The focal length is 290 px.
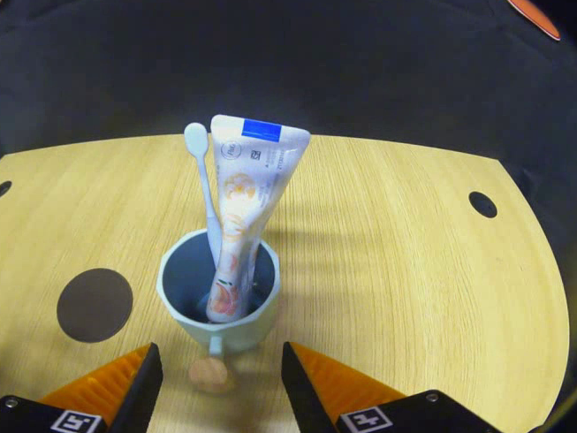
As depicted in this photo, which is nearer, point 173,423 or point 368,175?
point 173,423

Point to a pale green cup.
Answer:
(241, 332)

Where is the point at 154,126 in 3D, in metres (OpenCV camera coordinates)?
(-0.212, -0.173, 0.408)

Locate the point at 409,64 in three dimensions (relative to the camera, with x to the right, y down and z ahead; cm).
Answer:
(19.1, -24.0, 32.4)

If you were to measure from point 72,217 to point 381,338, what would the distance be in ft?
1.298

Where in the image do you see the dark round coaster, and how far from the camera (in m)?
(94, 305), 0.224 m

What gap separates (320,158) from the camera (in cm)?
38.5

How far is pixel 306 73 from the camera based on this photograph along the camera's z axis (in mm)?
350

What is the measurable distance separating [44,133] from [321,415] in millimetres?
566

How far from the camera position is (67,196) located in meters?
0.314

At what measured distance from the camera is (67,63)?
0.876ft

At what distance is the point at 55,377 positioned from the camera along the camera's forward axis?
160 millimetres

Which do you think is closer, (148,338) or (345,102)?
(148,338)

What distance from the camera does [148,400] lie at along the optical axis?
9.6cm

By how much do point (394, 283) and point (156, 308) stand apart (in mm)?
239

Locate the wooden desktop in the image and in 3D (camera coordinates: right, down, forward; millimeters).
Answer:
[407, 283], at (129, 75, 271)

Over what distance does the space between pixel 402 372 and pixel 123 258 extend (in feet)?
1.032

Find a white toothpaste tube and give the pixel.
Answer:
(251, 200)

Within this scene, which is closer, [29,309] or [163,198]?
[29,309]

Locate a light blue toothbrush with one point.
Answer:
[201,174]

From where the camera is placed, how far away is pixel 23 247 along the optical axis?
0.253 metres

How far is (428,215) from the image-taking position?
333 millimetres
